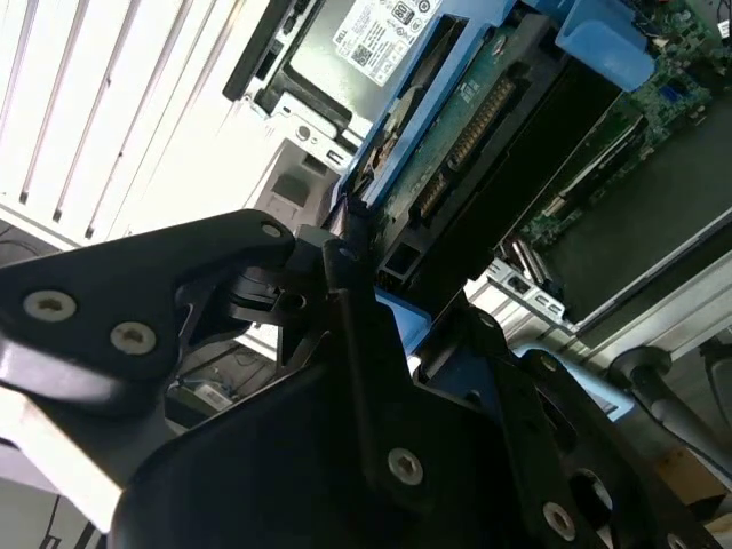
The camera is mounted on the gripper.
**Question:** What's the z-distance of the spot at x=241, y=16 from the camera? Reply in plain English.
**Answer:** 41.9cm from the camera.

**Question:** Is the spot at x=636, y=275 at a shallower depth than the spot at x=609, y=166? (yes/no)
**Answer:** Yes

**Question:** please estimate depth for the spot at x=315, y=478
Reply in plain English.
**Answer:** The camera is 6.4cm from the spot at x=315, y=478.

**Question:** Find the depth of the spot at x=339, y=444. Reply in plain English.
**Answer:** It's roughly 7.0cm from the lens.

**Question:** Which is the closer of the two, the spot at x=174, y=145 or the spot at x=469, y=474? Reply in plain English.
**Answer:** The spot at x=469, y=474 is closest.

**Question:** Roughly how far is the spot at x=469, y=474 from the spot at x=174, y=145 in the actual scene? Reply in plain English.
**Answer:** About 50.4cm, straight-line.

